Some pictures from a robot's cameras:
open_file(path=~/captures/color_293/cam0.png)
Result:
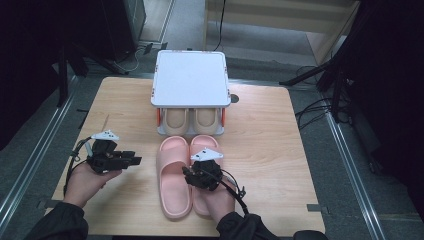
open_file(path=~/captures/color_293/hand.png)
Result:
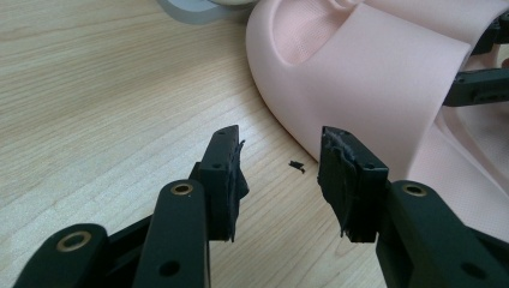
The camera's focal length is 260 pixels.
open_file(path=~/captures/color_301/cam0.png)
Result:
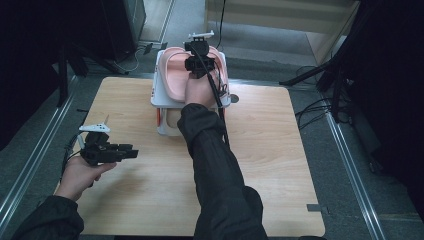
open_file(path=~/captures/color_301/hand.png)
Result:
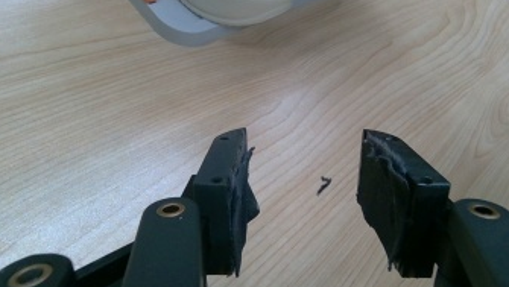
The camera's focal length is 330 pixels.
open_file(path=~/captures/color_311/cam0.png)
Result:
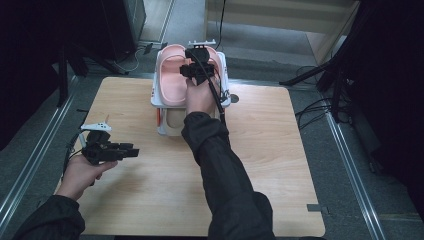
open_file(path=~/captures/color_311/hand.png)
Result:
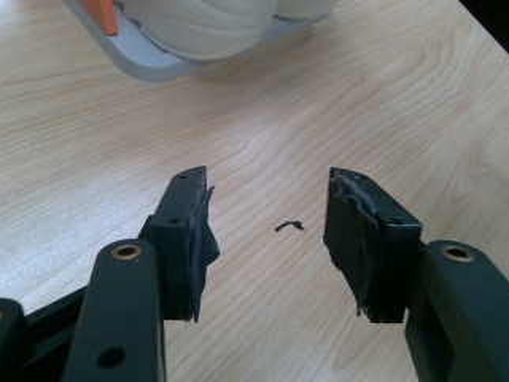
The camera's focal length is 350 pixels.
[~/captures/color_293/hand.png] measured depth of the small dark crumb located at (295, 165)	18 centimetres
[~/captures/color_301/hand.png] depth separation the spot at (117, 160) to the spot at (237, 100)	4 centimetres
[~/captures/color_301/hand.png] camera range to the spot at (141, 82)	20 centimetres
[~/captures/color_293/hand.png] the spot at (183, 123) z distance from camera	17 centimetres
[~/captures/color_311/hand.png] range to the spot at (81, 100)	18 centimetres
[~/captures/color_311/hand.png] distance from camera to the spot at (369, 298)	8 centimetres
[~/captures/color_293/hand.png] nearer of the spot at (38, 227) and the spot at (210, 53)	the spot at (38, 227)
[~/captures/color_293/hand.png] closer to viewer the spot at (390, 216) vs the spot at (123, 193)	the spot at (390, 216)
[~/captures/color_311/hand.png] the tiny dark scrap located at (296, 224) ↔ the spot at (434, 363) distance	15 centimetres
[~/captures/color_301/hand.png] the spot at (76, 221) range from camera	15 centimetres
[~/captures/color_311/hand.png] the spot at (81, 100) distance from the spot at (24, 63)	4 centimetres
